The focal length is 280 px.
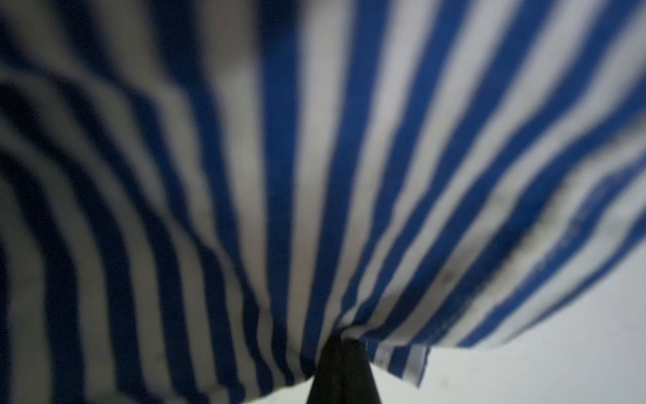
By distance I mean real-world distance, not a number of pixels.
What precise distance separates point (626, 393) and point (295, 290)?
5.81 inches

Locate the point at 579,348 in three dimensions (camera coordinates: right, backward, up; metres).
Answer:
(0.096, -0.095, -0.051)

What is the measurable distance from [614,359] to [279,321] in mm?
128

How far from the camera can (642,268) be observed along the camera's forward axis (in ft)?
0.252

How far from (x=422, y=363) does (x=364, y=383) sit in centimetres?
4.2

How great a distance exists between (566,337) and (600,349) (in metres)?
0.017

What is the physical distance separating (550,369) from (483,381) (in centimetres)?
2.6

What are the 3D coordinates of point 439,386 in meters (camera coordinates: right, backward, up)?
(0.048, -0.111, -0.071)

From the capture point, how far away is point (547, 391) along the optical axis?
10.9 centimetres

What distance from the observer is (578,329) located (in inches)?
3.57

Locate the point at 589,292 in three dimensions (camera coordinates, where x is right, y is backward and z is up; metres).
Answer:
(0.087, -0.083, -0.027)

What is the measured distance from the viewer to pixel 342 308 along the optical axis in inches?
3.55

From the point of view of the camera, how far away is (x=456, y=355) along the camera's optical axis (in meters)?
0.101

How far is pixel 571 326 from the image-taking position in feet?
0.296

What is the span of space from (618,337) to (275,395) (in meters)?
0.133

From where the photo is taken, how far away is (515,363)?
0.101m

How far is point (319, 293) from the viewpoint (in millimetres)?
89

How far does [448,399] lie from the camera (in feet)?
0.375
